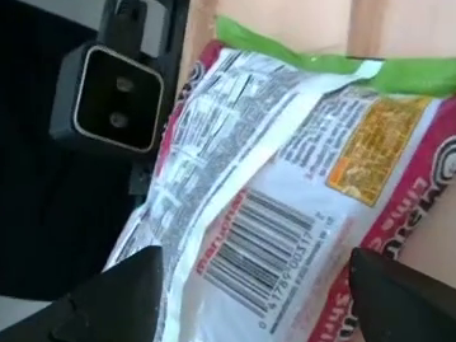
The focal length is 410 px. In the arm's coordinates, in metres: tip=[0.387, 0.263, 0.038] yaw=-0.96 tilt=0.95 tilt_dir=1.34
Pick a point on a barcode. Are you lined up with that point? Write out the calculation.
Barcode: pixel (248, 266)
Going straight down, the gripper lands at: (268, 264)
Gap right in the image: about -0.006 m
Gap up in the image: about 0.000 m
Image right, in the arm's axes = (cos(yaw), sin(yaw)) = (cos(-0.96), sin(-0.96)) = (0.574, -0.819)
Image up, in the arm's axes = (-sin(yaw), cos(yaw)) = (0.819, 0.574)
Move = gap right * image right + gap up * image up = -0.006 * (0.574, -0.819) + 0.000 * (0.819, 0.574) = (-0.003, 0.005) m
New position = tip + move = (0.387, 0.263) + (-0.003, 0.005) = (0.384, 0.268) m
Length of the move = sqrt((-0.003)^2 + 0.005^2) = 0.006 m
Lined up (within 0.02 m)? 0.006 < 0.02, so yes
